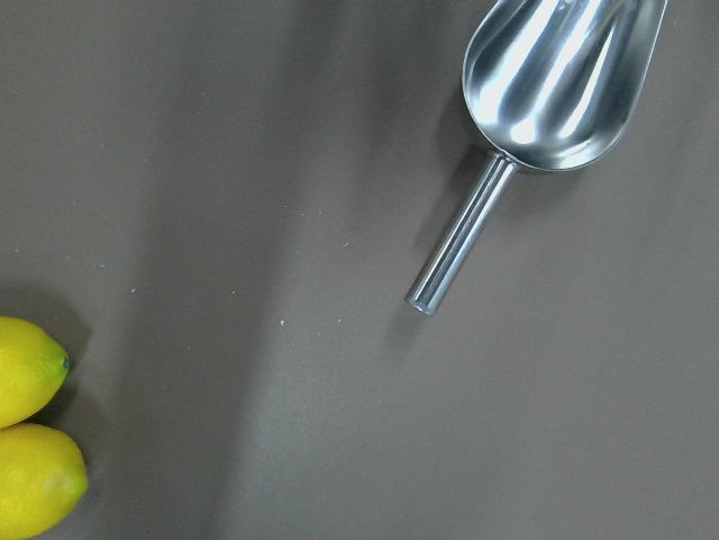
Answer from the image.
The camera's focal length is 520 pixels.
camera depth of the metal scoop at 562,80 (inches)	11.5
